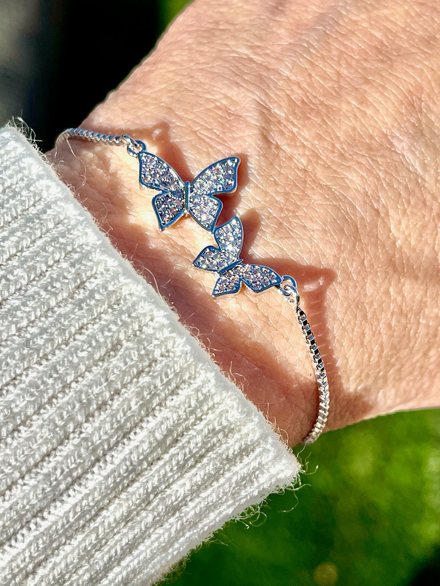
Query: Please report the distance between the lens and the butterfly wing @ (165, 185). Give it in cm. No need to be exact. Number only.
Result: 12
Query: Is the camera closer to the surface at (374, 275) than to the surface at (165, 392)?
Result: no
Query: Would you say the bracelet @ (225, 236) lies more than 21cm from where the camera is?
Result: no
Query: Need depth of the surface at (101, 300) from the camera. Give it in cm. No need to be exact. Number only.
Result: 10
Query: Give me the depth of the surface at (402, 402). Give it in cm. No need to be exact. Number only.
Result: 14
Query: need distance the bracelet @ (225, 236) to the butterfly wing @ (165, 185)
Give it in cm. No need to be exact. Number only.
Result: 1
